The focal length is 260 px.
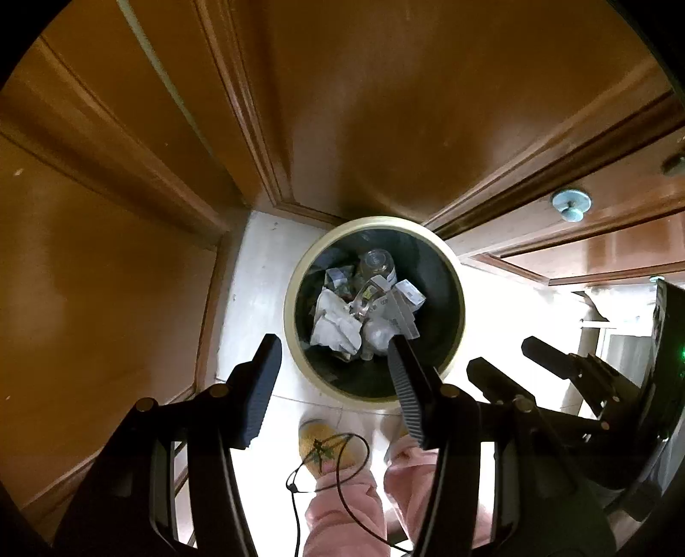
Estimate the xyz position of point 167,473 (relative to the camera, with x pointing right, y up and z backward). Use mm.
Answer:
(-52, -61, -52)

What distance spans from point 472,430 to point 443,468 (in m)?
0.02

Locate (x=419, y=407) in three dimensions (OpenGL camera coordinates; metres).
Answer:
(0.027, -0.044, -0.078)

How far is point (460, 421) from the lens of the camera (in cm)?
6.4

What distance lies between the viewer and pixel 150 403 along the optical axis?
2.66 inches

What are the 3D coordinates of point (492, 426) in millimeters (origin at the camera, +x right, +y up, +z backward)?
(52, -51, -68)

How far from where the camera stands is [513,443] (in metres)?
0.06

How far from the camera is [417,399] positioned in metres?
0.08

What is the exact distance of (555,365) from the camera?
0.506 feet

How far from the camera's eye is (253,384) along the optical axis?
8.5 cm

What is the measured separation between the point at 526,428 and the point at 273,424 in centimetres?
54.3

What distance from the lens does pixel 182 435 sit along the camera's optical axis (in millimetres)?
65

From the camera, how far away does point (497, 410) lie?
72mm

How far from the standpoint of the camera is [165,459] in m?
0.06
